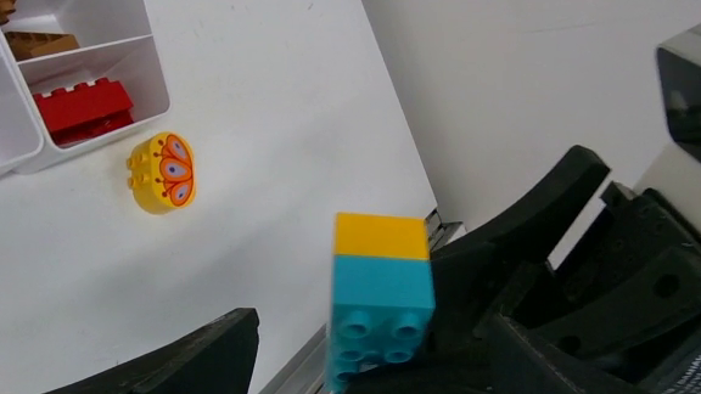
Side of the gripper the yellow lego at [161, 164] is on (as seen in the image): left
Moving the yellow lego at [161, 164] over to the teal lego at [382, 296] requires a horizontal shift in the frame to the right.
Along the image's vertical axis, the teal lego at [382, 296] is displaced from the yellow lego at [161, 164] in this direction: down.
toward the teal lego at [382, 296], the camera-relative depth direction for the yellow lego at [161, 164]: closer
